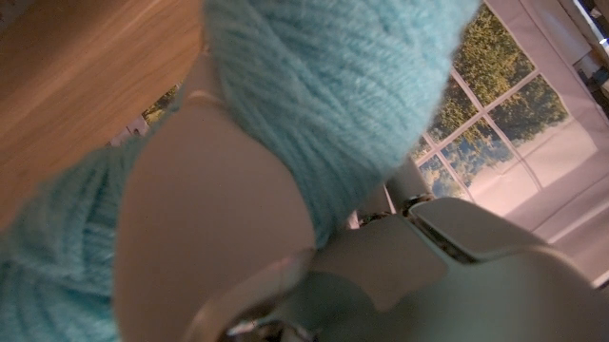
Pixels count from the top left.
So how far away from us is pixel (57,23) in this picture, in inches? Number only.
11.3
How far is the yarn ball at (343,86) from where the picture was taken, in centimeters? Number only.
6.9
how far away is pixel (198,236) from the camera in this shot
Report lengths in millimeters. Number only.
56
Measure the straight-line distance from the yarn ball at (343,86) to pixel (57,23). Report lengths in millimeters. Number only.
437
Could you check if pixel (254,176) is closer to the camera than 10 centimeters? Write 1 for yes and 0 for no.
1
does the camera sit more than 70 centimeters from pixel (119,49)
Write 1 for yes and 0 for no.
0
